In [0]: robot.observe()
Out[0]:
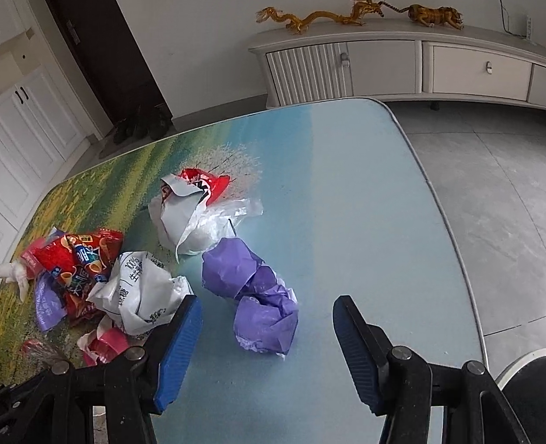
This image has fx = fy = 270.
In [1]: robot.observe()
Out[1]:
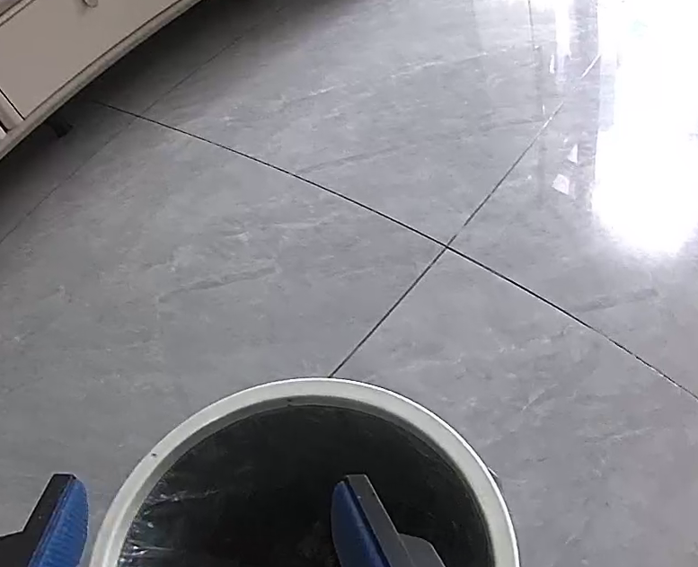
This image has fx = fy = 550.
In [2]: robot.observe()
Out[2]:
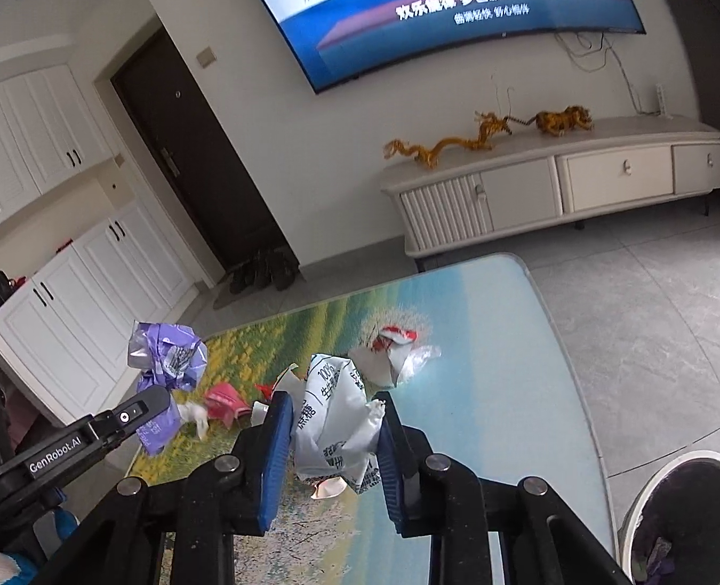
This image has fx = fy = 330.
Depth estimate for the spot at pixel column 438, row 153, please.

1.129 m

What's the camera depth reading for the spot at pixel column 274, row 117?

1.234 m

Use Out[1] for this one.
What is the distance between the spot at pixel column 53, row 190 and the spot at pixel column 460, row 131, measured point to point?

0.823 m

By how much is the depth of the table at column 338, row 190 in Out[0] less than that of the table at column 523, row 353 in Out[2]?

0.095 m

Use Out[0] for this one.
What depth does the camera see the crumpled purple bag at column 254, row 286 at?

0.128 m

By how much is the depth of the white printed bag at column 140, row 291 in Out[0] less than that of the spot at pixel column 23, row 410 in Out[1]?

0.578 m

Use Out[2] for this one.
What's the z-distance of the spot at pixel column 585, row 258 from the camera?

0.994 m

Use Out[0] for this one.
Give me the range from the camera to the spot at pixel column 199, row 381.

0.128 m

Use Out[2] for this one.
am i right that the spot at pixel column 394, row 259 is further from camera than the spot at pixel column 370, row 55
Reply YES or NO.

YES

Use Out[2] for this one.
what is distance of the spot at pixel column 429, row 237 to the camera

1.166 m

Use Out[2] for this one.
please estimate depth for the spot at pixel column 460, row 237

1.150 m

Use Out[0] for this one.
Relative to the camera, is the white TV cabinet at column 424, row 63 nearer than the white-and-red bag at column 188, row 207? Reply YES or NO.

NO

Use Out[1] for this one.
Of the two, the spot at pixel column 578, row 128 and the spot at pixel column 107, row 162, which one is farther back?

the spot at pixel column 107, row 162

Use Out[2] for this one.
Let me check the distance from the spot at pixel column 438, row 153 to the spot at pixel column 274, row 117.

0.694 m

